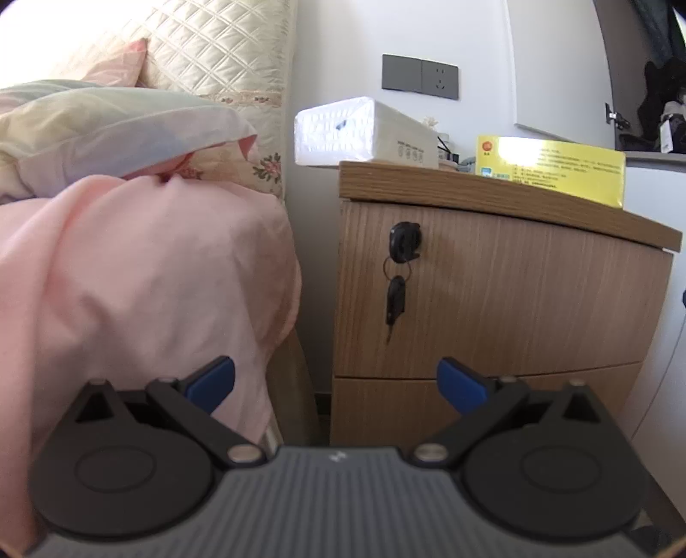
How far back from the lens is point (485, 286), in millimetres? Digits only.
232
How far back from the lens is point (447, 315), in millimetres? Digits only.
240
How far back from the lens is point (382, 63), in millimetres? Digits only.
552
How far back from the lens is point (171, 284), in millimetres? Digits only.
139
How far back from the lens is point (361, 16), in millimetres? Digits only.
511
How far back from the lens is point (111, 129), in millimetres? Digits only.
184
